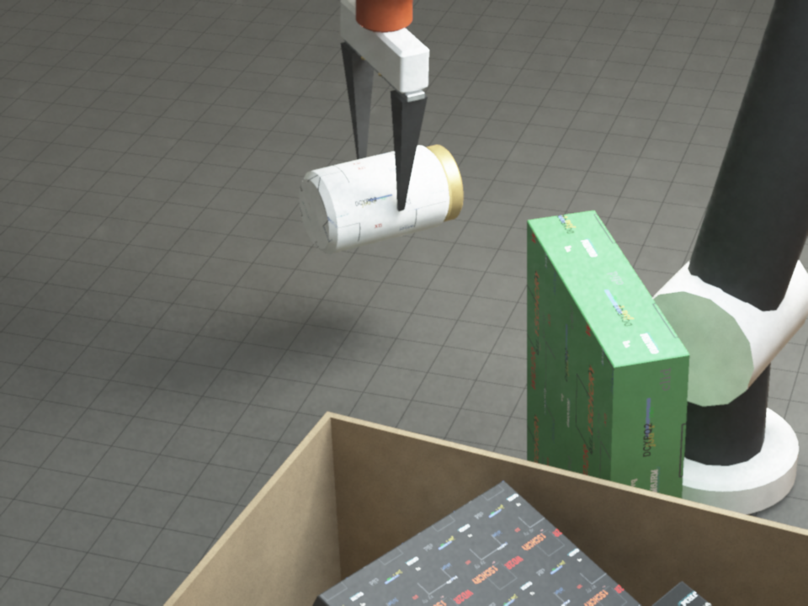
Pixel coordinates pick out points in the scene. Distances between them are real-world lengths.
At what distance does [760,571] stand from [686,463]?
1.138 ft

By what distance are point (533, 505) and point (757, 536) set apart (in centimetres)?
16.3

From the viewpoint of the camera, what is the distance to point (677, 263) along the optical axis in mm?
2005

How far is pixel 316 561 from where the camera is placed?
56.84 inches

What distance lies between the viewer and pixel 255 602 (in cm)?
135.8

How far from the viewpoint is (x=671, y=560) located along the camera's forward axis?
1.34 metres

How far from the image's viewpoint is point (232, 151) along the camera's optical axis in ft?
7.38

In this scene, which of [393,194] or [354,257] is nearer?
[393,194]

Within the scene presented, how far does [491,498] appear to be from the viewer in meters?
1.32

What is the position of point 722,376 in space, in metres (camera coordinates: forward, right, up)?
(1.576, 0.259, -0.060)

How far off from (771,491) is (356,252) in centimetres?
57.9

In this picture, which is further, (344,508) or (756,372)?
(756,372)

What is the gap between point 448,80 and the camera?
7.845ft

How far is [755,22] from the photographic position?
2507 millimetres

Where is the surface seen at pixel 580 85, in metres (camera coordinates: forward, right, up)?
(2.367, 0.215, 0.265)

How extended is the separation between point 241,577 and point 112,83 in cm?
120.6

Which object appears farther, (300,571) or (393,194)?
(393,194)
